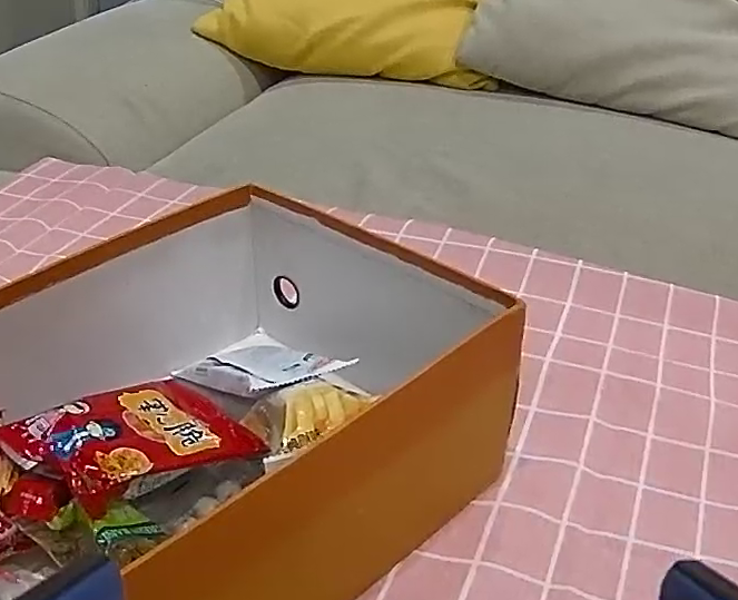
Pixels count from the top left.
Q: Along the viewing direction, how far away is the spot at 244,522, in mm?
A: 299mm
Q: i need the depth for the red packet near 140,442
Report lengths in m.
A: 0.397m
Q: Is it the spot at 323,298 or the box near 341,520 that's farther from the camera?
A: the spot at 323,298
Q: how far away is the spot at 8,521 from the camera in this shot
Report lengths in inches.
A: 14.9in
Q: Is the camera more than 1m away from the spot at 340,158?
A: no
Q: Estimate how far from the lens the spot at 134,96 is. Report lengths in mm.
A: 951mm
